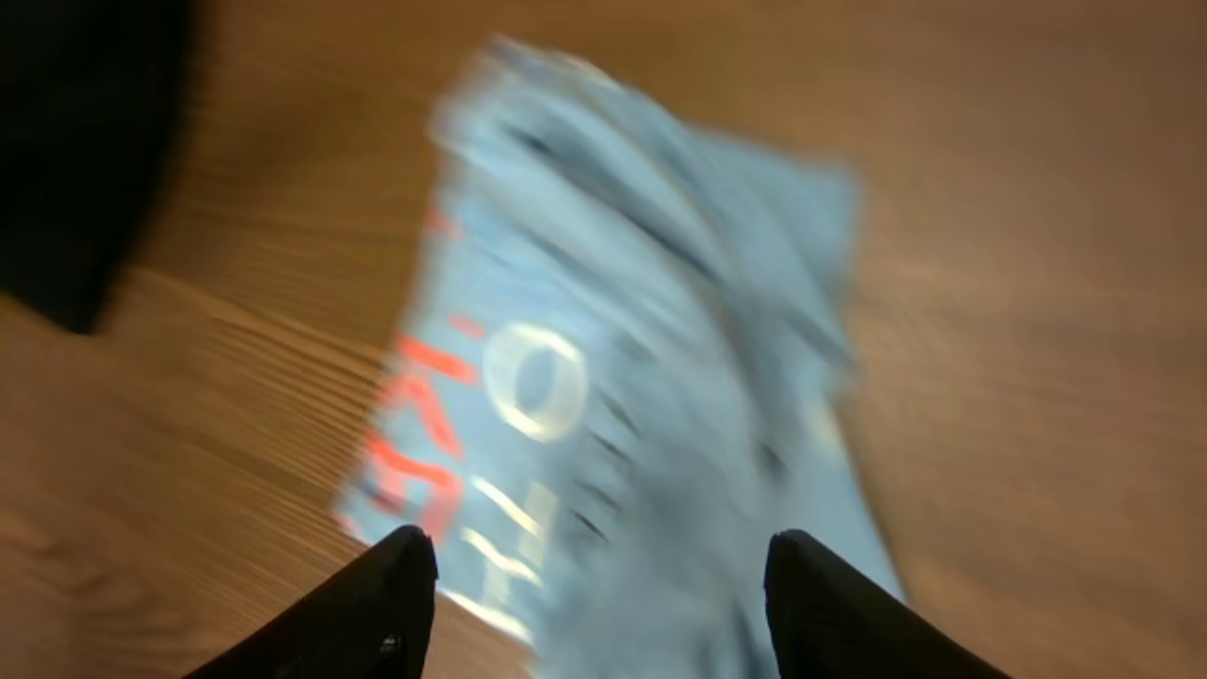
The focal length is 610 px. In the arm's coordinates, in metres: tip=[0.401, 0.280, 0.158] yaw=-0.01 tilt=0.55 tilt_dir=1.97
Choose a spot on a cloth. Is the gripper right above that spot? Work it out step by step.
Cloth: at (606, 444)
Spot straight below the gripper: (684, 457)
Offset right in the image ~ -0.026 m
Offset up in the image ~ 0.006 m
Image right, in the arm's axes = (cos(yaw), sin(yaw)) = (cos(-0.01), sin(-0.01)) = (1.000, -0.010)
Image up, in the arm's axes = (-sin(yaw), cos(yaw)) = (0.010, 1.000)
Move = offset right * image right + offset up * image up = -0.026 * (1.000, -0.010) + 0.006 * (0.010, 1.000) = (-0.026, 0.006) m
Goal = tip + move = (0.401, 0.280) + (-0.026, 0.006) = (0.375, 0.286) m
Distance to move = sqrt((-0.026)**2 + 0.006**2) = 0.027 m
Lined up (within 0.02 m)? 0.027 >= 0.02, so no
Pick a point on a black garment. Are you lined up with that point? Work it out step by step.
Black garment: at (95, 53)
Spot straight below the gripper: (684, 457)
Offset right in the image ~ -0.333 m
Offset up in the image ~ 0.210 m
Image right, in the arm's axes = (cos(yaw), sin(yaw)) = (cos(-0.01), sin(-0.01)) = (1.000, -0.010)
Image up, in the arm's axes = (-sin(yaw), cos(yaw)) = (0.010, 1.000)
Move = offset right * image right + offset up * image up = -0.333 * (1.000, -0.010) + 0.210 * (0.010, 1.000) = (-0.331, 0.213) m
Goal = tip + move = (0.401, 0.280) + (-0.331, 0.213) = (0.070, 0.493) m
Distance to move = sqrt((-0.331)**2 + 0.213**2) = 0.394 m
Lined up (within 0.02 m)? 0.394 >= 0.02, so no
